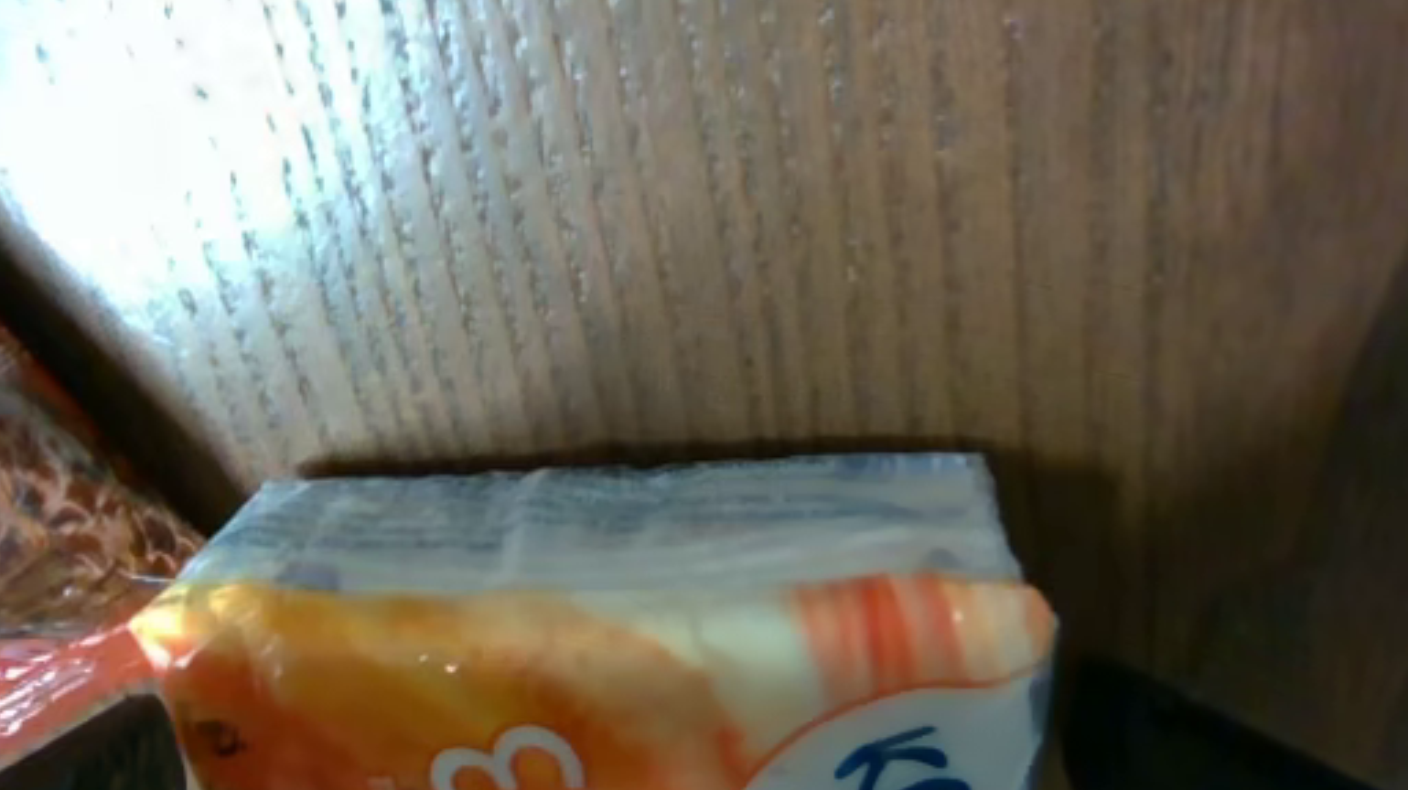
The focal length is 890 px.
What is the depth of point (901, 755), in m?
0.07
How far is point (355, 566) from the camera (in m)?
0.08
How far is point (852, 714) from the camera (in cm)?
6.6
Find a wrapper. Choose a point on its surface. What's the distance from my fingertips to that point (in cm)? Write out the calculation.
Where the fingertips would meet: pixel (604, 748), depth ≈ 9.5 cm
Wrapper: pixel (564, 695), depth ≈ 6.9 cm
Ahead = object depth - fingertip depth = 6.9 - 9.5 = -2.6 cm
Right of the fingertips ≈ -0.3 cm
Down from the fingertips ≈ -1.4 cm
Straight-line distance = sqrt(ahead^2 + right^2 + down^2) = sqrt((-2.6)^2 + (-0.3)^2 + (-1.4)^2) = 3.0 cm
